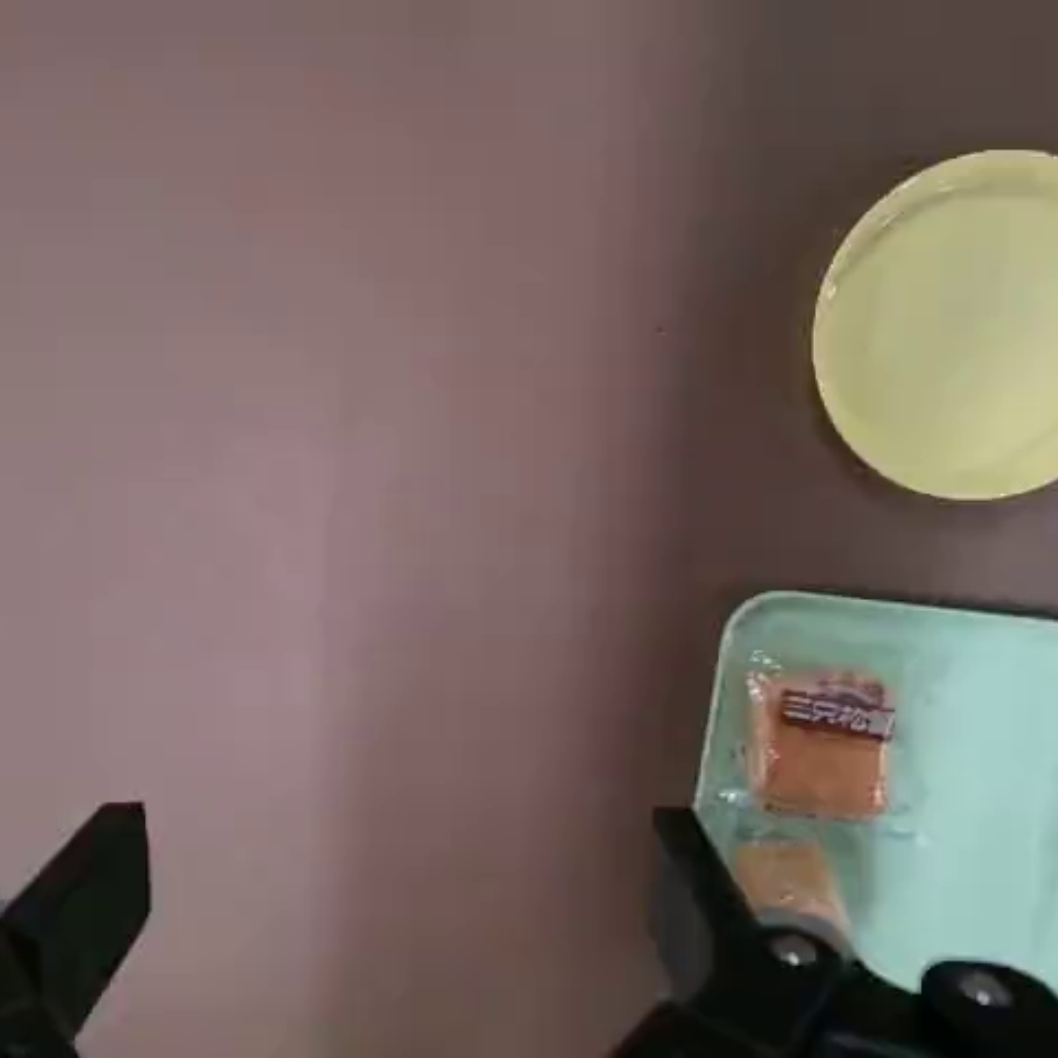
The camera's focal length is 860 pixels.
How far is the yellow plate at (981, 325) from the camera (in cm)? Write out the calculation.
Real span ≈ 18.4 cm
Opposite edges: (981, 153), (981, 497)
Apparent span = 497 − 153 = 344 px
Distance from the camera = focal length × real span / apparent span = 860 × 18.4 / 344 = 46.0 cm
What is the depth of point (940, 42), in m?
0.455
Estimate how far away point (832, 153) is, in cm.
46.9
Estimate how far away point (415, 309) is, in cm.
50.1
